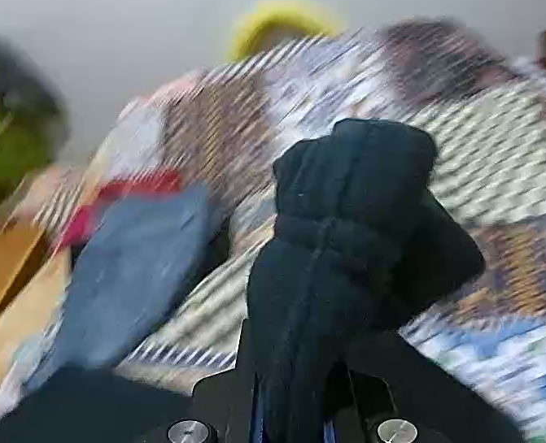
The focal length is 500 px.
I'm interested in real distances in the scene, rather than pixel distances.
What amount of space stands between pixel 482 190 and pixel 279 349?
459 mm

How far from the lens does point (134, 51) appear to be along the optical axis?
1611 millimetres

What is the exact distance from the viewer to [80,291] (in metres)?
0.588

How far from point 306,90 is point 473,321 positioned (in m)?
0.505

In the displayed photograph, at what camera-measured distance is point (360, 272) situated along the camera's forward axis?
87mm

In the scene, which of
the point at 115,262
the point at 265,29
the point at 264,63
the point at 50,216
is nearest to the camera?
the point at 115,262

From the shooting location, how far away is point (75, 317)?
1.847 feet

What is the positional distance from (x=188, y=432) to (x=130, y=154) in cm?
79.9

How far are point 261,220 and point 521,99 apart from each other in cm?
33.9

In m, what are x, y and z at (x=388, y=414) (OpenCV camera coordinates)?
(0.021, 0.035, 0.084)

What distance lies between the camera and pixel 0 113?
1619mm

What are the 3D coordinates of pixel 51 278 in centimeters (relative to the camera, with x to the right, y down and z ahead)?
(-33.7, 8.7, 71.5)

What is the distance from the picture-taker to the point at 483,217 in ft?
1.546

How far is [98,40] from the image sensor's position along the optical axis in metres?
1.593

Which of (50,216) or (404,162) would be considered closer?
(404,162)

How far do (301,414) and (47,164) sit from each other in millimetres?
1963

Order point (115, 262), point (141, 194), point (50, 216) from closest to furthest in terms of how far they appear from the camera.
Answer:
point (115, 262) < point (141, 194) < point (50, 216)

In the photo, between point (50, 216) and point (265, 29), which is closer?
point (50, 216)

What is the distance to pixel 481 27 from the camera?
4.666 ft

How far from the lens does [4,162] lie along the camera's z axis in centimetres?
158.5

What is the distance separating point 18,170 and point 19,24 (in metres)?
0.538

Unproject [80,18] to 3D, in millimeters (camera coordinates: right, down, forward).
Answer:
(-667, -697, 1547)

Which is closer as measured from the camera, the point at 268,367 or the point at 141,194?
the point at 268,367
